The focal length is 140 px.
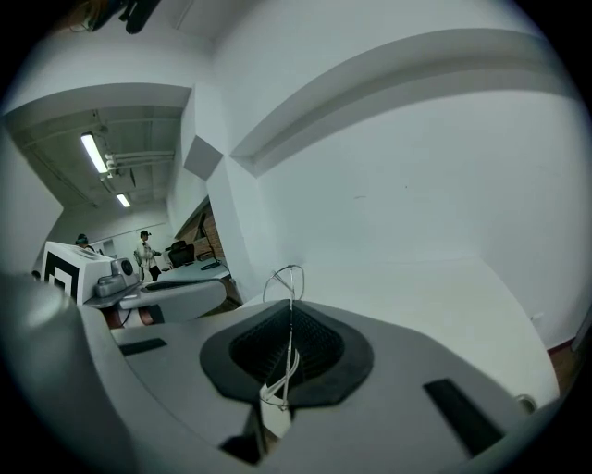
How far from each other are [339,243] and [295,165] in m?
0.44

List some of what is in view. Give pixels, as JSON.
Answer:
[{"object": "person", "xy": [142, 249]}]

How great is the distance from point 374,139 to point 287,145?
1.386 feet

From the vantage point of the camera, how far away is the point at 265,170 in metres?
0.80

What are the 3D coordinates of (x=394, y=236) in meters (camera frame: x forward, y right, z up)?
(0.469, 0.376, -0.018)

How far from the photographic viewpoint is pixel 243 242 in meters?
0.77

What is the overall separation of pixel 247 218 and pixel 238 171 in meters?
0.29

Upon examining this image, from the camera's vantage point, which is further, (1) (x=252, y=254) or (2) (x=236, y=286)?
(2) (x=236, y=286)

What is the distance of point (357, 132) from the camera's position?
0.45m

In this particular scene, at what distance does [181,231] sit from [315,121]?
415.0 centimetres

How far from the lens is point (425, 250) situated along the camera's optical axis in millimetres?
405

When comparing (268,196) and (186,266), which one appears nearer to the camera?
(268,196)

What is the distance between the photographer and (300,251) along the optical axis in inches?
31.01

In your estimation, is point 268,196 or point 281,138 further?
point 268,196

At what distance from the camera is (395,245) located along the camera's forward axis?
475mm

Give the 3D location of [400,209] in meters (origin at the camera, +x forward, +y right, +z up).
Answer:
(0.434, 0.380, 0.080)

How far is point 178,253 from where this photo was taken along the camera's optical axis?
1.89 m

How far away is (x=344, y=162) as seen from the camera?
0.52 metres
